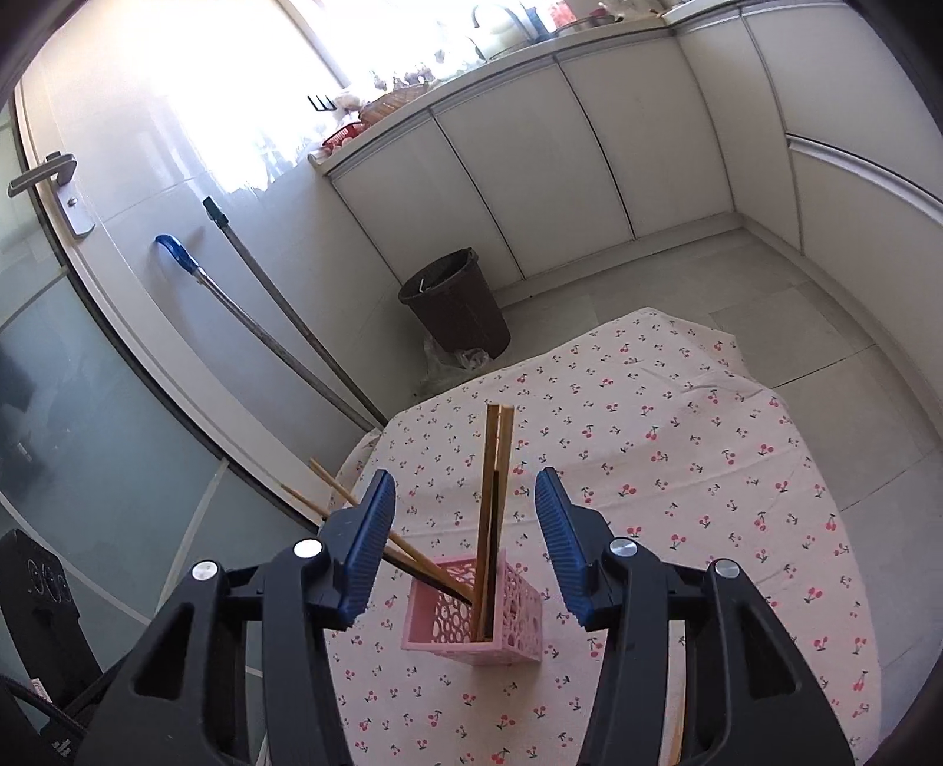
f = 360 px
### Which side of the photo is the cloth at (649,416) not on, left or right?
left

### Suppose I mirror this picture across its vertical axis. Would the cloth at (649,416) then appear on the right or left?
left

